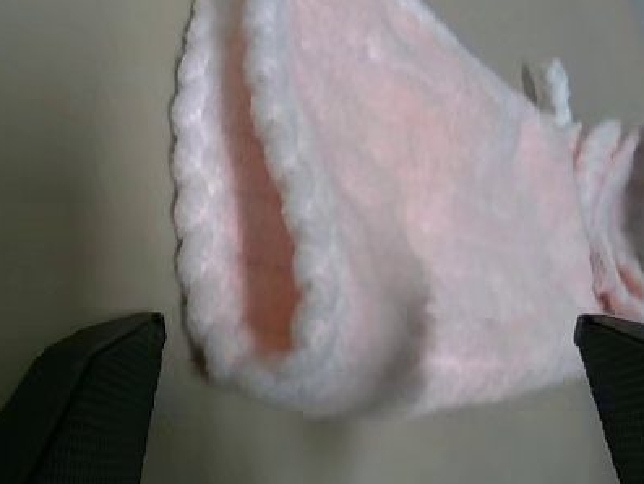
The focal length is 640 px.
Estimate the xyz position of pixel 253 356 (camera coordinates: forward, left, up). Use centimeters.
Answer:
(10.2, 1.1, -1.8)

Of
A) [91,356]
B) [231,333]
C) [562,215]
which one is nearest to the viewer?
[91,356]

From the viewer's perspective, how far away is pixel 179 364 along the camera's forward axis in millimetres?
102

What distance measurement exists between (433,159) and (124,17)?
0.271 ft

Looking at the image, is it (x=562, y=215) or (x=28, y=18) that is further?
(x=562, y=215)

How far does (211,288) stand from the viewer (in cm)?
10.3

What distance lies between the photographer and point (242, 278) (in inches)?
4.17

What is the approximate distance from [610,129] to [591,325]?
0.243 metres

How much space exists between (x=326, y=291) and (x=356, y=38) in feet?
0.238

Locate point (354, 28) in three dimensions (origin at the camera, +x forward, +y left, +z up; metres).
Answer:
(0.145, -0.007, 0.047)

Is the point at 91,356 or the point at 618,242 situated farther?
the point at 618,242

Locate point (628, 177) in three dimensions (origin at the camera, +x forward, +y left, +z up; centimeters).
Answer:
(32.5, -15.3, 3.2)

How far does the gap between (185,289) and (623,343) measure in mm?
66

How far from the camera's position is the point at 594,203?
0.994ft

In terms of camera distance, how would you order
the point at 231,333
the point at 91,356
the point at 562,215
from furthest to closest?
the point at 562,215, the point at 231,333, the point at 91,356

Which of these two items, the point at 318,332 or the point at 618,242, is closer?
the point at 318,332

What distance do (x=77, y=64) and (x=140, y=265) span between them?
0.033 meters

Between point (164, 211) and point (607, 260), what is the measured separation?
25.3 cm

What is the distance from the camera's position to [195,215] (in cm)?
10.5

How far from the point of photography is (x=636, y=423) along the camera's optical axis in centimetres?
8.6

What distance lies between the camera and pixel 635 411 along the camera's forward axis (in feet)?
0.283

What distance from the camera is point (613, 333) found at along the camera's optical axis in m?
0.094

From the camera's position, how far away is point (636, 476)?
85 mm
